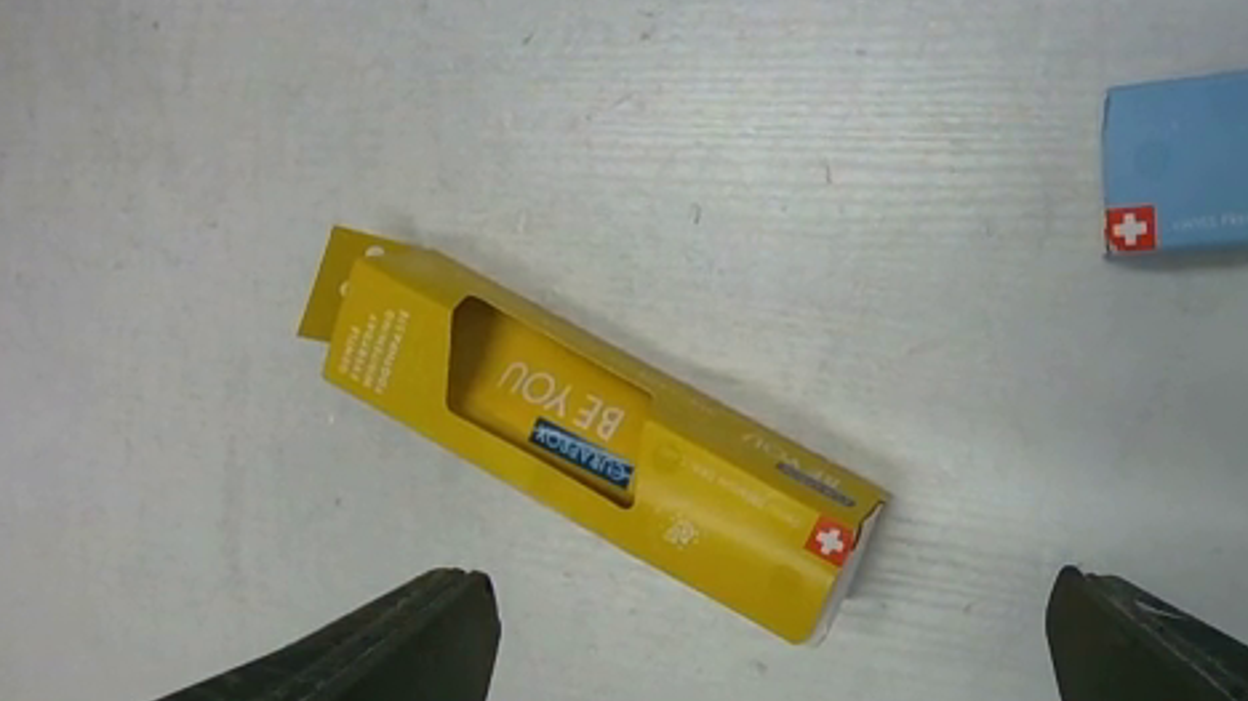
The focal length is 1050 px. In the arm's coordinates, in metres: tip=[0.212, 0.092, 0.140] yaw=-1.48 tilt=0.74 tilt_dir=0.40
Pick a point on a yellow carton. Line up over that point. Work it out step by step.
Yellow carton: at (729, 507)
Where the gripper would land: (901, 424)
Gap right in the image ~ -0.039 m
Gap up in the image ~ -0.019 m
Image right, in the arm's axes = (cos(yaw), sin(yaw)) = (cos(-1.48), sin(-1.48)) = (0.091, -0.996)
Image up, in the arm's axes = (-sin(yaw), cos(yaw)) = (0.996, 0.091)
Move = gap right * image right + gap up * image up = -0.039 * (0.091, -0.996) + (-0.019) * (0.996, 0.091) = (-0.022, 0.037) m
Goal = tip + move = (0.212, 0.092) + (-0.022, 0.037) = (0.190, 0.129) m
Distance to move = sqrt((-0.022)**2 + 0.037**2) = 0.043 m
Lined up before the move (within 0.02 m)? 0.043 >= 0.02, so no
